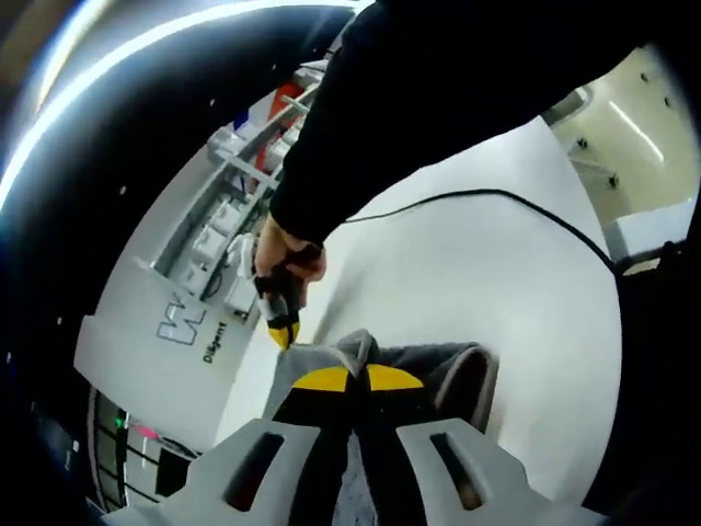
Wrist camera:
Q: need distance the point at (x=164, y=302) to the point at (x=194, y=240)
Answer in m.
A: ~0.846 meters.
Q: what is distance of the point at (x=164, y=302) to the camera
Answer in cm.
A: ~199.8 centimeters.
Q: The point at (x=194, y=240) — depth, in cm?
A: ~233.0 centimeters.
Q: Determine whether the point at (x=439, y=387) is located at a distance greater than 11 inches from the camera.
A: Nope.
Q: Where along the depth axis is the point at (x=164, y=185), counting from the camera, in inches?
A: ~87.9 inches.
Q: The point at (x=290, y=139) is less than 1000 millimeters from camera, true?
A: Nope.
